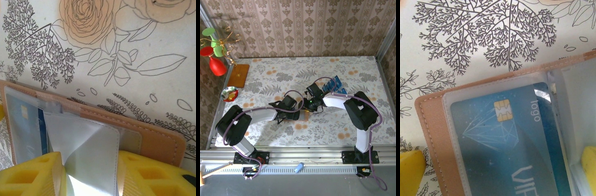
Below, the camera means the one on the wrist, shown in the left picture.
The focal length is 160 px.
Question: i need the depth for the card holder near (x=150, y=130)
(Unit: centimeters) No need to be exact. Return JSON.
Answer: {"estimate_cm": 8}

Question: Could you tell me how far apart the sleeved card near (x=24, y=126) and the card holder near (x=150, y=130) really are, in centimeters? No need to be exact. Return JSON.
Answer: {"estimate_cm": 11}

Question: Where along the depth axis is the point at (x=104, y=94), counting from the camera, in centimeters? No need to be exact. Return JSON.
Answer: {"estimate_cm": 9}

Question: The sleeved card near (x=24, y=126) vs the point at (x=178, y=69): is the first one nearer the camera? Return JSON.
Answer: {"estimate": false}

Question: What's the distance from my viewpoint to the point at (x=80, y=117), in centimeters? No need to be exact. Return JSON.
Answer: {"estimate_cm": 10}

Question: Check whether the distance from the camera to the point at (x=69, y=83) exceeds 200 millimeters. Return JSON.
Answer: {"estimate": false}

